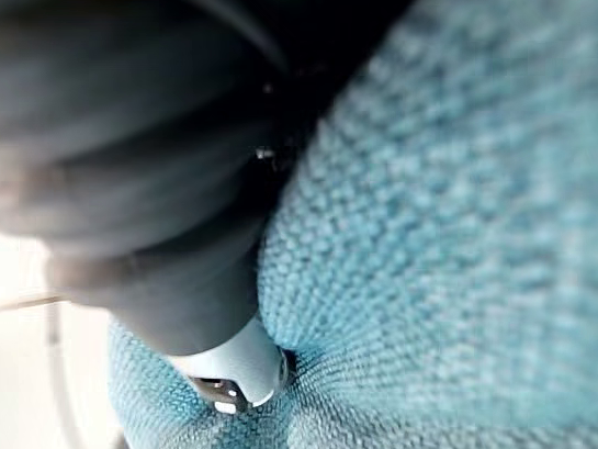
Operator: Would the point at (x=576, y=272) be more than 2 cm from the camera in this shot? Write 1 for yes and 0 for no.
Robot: 1
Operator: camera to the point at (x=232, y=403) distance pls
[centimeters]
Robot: 8.6
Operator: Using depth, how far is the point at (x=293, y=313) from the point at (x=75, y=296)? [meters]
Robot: 0.043
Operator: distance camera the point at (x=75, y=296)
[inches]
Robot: 2.3
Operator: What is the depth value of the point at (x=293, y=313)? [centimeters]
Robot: 7.3
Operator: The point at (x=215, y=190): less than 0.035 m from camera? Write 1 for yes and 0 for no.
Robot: 0
